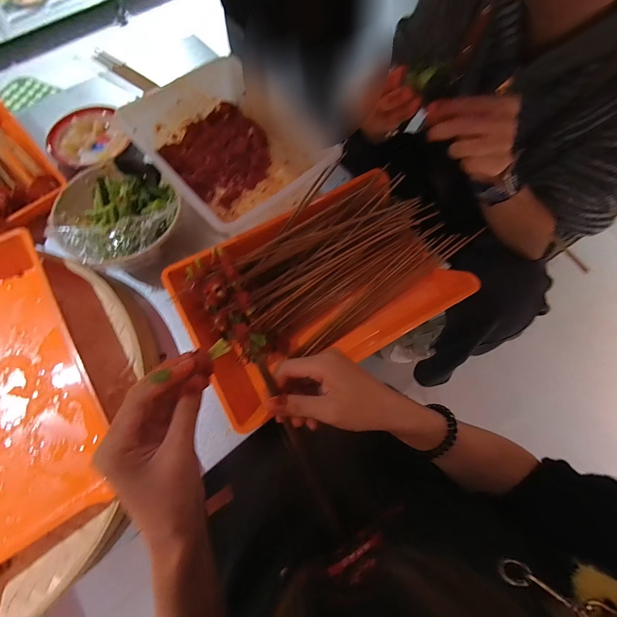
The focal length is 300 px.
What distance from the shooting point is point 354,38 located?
70.6cm

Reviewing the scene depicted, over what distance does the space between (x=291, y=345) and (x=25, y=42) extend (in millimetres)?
2096

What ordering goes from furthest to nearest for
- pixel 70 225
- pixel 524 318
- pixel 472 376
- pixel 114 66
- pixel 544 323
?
pixel 472 376 → pixel 544 323 → pixel 114 66 → pixel 524 318 → pixel 70 225

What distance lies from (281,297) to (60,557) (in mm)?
397

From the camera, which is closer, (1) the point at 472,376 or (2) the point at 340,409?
(2) the point at 340,409

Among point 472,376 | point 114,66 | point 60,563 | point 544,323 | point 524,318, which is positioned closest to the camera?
point 60,563

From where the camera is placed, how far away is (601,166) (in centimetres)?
39.1

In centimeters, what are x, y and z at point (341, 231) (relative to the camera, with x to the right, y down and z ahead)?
(4.9, -11.6, 45.0)

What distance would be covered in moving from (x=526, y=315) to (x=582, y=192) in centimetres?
20.3

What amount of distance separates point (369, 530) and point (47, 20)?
7.564 ft

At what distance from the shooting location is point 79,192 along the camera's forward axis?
1.516 feet

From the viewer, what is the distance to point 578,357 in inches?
46.74

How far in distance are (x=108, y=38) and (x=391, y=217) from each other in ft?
6.52

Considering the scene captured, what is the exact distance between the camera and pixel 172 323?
46.2cm

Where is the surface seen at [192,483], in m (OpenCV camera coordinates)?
(-0.090, 0.137, 0.235)

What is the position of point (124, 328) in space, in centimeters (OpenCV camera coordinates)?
(-25.8, 2.9, 42.1)

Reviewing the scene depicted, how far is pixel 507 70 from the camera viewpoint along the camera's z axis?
410mm

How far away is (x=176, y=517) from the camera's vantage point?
0.22m

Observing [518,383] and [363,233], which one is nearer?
[363,233]

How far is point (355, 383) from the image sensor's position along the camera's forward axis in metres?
0.28

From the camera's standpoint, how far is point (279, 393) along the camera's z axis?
28.4 centimetres

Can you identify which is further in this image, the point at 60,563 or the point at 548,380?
the point at 548,380

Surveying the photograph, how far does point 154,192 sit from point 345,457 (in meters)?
0.51
